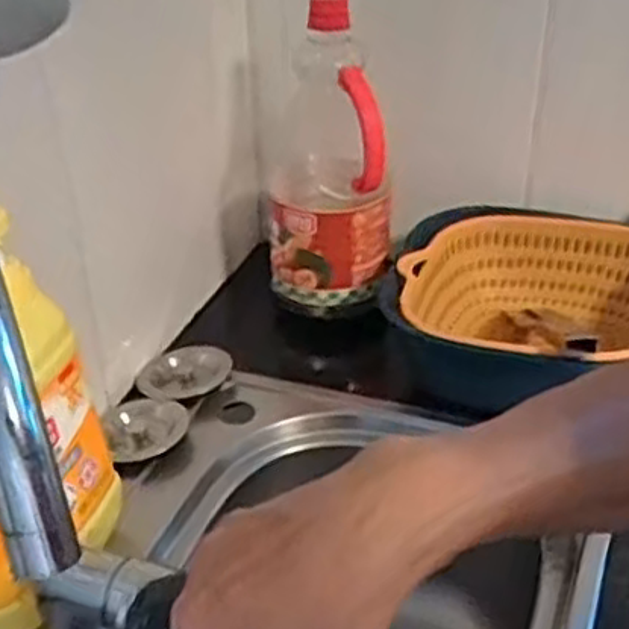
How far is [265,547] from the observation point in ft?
1.095

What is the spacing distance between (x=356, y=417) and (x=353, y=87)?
0.918ft

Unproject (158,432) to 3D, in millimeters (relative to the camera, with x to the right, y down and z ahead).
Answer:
(-132, 101, 796)

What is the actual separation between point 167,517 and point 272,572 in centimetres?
43.5

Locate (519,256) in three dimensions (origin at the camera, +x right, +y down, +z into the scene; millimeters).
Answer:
(201, -55, 938)

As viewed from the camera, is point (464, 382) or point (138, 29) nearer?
point (464, 382)

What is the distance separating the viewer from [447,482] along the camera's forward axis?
0.324 m

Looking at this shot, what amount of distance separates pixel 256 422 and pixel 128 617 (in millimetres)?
352

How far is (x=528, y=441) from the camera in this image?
1.115ft

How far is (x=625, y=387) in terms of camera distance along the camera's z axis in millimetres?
359

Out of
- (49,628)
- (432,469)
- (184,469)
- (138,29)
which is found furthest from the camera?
(138,29)

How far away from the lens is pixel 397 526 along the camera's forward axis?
12.54 inches

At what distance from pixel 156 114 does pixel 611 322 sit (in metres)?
0.557

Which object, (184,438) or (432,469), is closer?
(432,469)

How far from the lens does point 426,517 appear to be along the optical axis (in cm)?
31.8

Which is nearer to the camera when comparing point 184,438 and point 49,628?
point 49,628

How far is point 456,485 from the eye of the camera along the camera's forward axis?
1.058ft

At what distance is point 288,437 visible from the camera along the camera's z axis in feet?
2.563

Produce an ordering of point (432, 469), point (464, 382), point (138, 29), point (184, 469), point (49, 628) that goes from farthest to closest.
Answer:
point (138, 29), point (464, 382), point (184, 469), point (49, 628), point (432, 469)

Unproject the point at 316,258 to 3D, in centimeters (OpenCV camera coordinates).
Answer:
(0.2, -5.0, 88.5)

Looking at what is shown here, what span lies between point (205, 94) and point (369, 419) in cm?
43.5

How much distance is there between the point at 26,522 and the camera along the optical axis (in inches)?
12.21

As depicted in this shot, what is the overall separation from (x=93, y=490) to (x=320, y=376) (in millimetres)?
357
